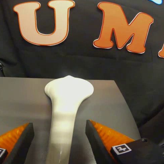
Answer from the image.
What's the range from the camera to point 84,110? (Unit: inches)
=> About 9.2 inches.
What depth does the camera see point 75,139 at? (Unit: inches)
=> About 6.9 inches.
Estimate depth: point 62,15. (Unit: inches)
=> About 19.0 inches.
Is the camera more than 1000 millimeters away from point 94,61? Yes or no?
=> No.
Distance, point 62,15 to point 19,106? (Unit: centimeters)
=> About 55.2 centimeters.
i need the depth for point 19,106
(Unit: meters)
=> About 0.214 meters.
